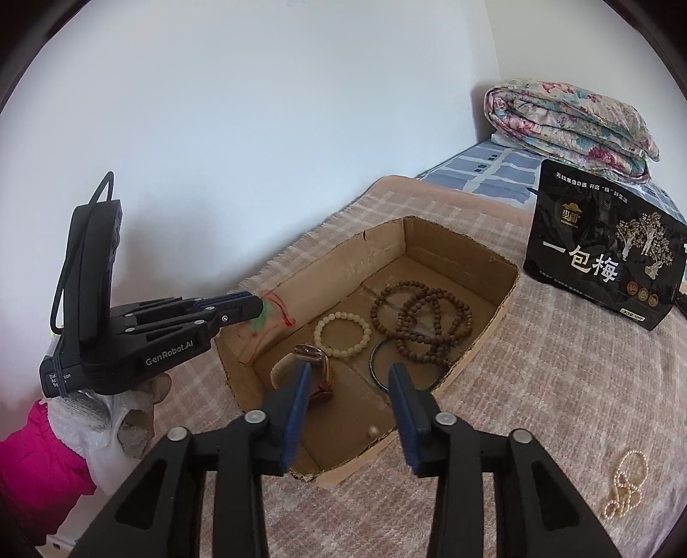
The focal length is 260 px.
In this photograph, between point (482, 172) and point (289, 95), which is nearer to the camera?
point (289, 95)

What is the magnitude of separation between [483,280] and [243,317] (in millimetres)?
241

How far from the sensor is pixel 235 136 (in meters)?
0.300

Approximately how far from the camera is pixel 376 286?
12.35 inches

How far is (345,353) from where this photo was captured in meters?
0.254

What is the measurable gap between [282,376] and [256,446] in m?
0.180

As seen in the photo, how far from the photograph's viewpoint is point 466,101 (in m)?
0.688

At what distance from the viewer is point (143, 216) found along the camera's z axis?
0.840ft

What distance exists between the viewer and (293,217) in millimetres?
435

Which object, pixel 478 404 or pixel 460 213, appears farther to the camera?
pixel 460 213

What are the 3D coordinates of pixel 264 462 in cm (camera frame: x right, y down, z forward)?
(-2.3, 4.7, 6.3)

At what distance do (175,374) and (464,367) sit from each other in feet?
1.141

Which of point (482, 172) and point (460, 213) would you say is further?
point (482, 172)

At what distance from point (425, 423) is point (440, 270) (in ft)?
0.856

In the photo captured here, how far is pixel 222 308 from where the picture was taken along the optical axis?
181mm

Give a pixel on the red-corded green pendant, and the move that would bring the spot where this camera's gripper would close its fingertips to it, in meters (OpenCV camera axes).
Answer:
(269,316), offset (-0.081, -0.017, 0.135)

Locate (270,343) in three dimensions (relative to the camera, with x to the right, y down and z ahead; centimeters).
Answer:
(-8.2, 4.8, 27.6)

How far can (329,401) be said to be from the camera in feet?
0.741
